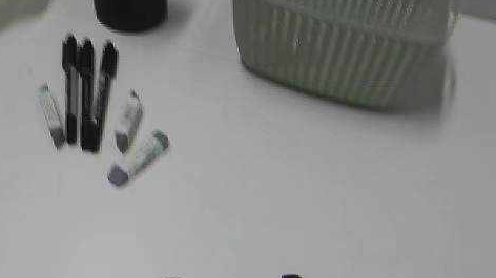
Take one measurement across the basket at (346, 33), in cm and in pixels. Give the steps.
True span ~ 18.9 cm
Edges: (236, 44), (447, 44)
Apparent span = 447 - 236 = 211 px
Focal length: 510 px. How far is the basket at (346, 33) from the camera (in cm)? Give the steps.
Depth = focal length * true span / apparent span = 510 * 18.9 / 211 = 45.7 cm
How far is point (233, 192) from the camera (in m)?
0.430
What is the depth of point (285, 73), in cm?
49.7
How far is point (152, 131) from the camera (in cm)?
46.0
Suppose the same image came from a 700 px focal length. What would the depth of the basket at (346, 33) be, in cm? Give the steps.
Depth = focal length * true span / apparent span = 700 * 18.9 / 211 = 62.7 cm
